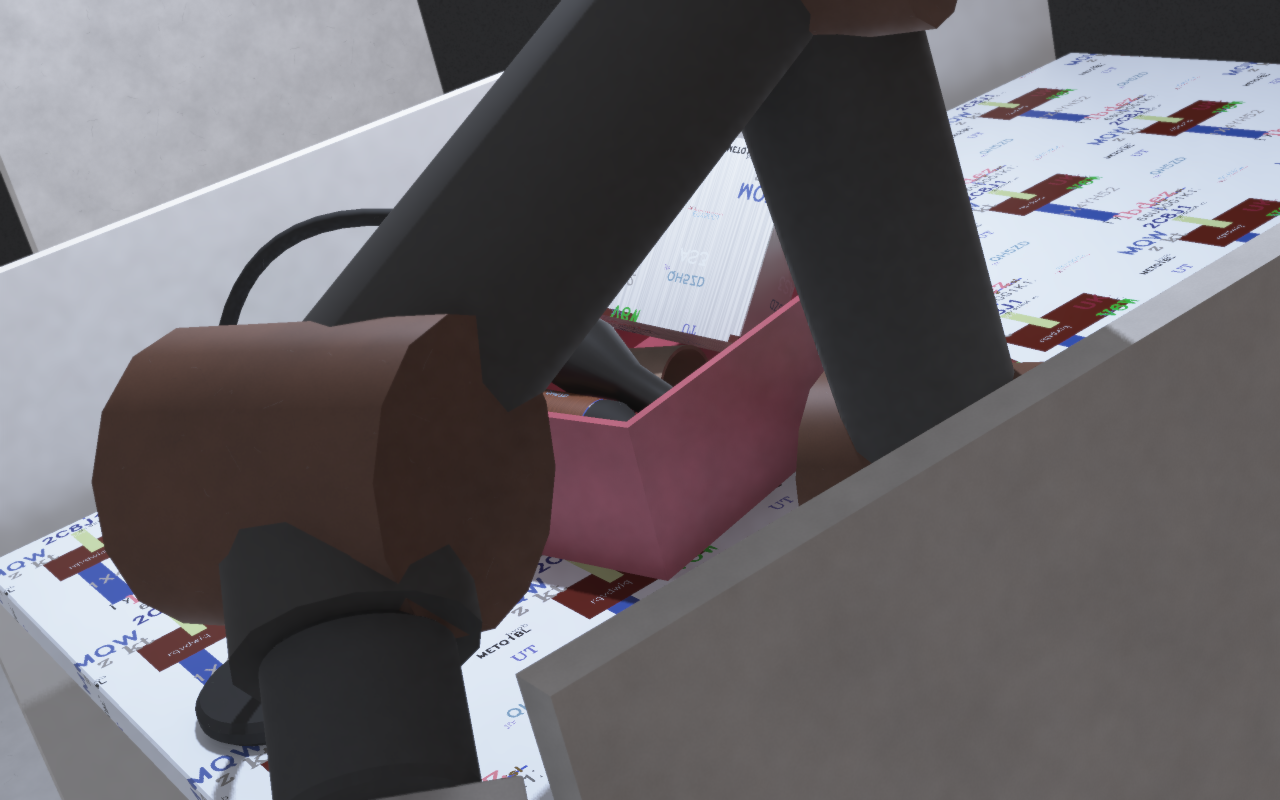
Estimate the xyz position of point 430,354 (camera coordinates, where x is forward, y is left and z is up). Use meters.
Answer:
(0.555, 0.067, 0.015)

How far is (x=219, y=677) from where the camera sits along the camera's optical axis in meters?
1.180

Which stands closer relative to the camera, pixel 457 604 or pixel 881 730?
pixel 457 604

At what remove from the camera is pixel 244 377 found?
0.567 metres

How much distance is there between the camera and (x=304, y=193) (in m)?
1.639

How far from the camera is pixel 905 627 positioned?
1.936 feet

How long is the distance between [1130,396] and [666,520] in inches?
22.84

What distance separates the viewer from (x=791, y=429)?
4.229 ft

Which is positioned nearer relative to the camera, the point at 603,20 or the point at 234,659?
the point at 234,659

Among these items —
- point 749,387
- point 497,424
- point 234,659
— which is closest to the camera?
point 234,659

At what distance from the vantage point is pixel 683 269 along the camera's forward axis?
1.356 meters

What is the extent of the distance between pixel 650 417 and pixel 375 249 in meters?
0.580

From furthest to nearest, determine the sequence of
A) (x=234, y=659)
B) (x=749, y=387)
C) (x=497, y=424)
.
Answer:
(x=749, y=387) > (x=497, y=424) > (x=234, y=659)

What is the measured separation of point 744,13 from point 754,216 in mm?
720

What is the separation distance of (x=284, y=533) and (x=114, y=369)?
108.8 centimetres

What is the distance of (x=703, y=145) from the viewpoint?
62.0 centimetres

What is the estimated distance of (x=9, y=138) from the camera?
2.558m

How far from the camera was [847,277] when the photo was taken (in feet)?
2.381

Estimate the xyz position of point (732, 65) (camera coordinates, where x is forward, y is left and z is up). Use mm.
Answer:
(617, -33, 120)

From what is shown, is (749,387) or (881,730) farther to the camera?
(749,387)

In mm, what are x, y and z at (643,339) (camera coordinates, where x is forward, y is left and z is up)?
(1602, -3, 56)

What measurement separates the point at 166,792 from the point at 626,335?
0.639 m

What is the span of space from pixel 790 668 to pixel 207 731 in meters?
0.677
